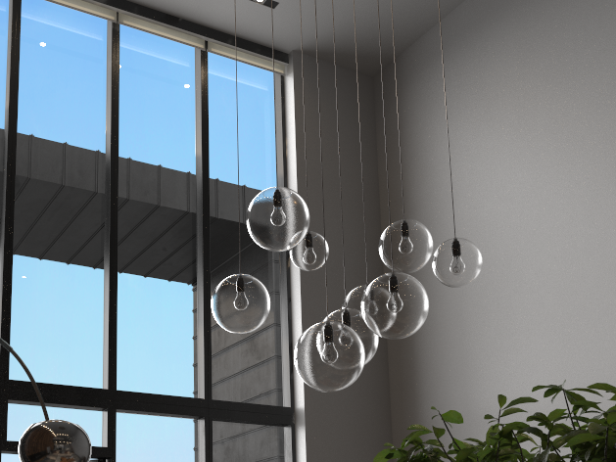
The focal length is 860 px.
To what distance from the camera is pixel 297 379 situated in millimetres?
7530

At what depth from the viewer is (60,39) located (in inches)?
300

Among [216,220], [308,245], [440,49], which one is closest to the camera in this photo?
[308,245]

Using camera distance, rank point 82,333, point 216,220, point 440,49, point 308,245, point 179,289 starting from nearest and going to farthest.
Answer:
1. point 308,245
2. point 82,333
3. point 179,289
4. point 216,220
5. point 440,49

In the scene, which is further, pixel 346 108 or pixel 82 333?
pixel 346 108

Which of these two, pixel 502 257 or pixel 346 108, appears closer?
pixel 502 257

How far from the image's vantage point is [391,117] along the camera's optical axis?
8.81 m

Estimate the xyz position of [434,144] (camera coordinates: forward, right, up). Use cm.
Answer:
(816, 112, 74)

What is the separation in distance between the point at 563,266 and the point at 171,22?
159 inches

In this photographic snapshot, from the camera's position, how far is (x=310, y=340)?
2.80 metres

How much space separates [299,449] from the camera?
23.9ft

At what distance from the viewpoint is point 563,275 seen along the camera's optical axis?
656 cm

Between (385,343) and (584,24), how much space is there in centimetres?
302

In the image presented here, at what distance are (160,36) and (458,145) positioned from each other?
2.79m

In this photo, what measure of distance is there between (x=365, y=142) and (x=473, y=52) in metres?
1.36

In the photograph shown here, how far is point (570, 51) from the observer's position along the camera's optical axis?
7039mm

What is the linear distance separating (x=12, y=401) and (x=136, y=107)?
9.58 ft

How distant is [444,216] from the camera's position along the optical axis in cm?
783

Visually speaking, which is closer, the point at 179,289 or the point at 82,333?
the point at 82,333

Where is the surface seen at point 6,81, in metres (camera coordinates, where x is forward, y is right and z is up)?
(7.19, -2.45, 1.20)

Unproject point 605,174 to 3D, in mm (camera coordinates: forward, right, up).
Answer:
(6474, 2087, 363)

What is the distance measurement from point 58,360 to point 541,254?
380cm

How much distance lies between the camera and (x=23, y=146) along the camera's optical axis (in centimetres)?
706
